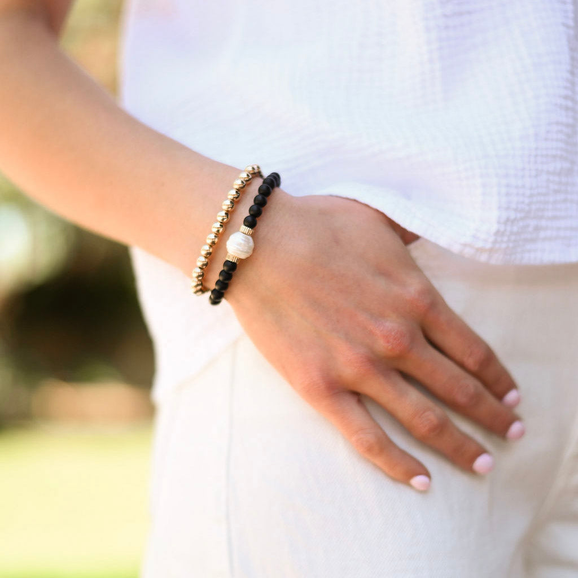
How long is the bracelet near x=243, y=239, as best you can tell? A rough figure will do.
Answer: Looks like 6 cm.
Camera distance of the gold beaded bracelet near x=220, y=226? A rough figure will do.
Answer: Roughly 41 cm.
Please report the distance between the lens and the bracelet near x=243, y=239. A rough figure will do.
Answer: Roughly 40 cm.
